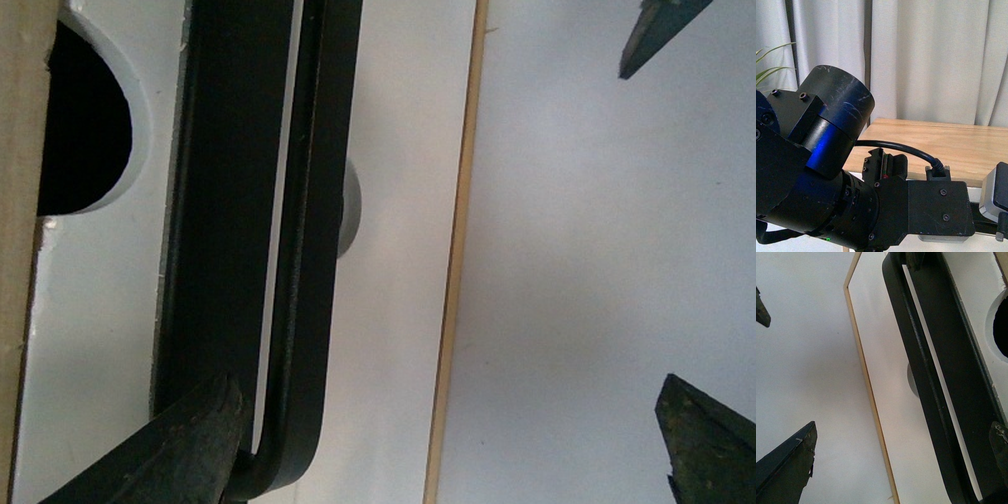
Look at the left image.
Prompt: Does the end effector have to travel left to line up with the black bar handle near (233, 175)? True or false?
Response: true

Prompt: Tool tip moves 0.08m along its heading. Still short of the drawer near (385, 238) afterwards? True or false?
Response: true

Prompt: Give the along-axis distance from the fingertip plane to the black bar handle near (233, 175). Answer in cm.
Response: 3.5cm

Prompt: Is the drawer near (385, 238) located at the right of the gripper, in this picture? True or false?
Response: false

